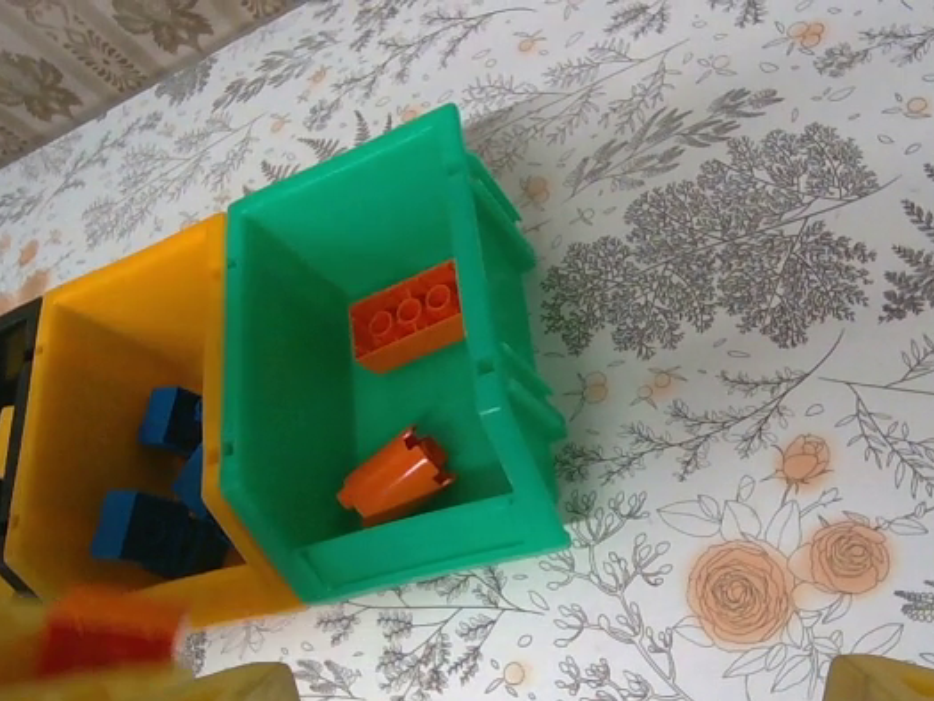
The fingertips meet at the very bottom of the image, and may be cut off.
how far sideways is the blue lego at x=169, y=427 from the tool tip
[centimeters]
left 19.6 centimeters
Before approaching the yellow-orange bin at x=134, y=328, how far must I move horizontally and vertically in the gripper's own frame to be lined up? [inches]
left 8.8 inches, down 1.5 inches
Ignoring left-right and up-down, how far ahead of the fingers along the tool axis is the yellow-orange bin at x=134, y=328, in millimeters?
291 millimeters
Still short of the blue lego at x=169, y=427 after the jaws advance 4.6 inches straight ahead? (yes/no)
yes
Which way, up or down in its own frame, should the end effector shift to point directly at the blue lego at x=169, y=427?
down
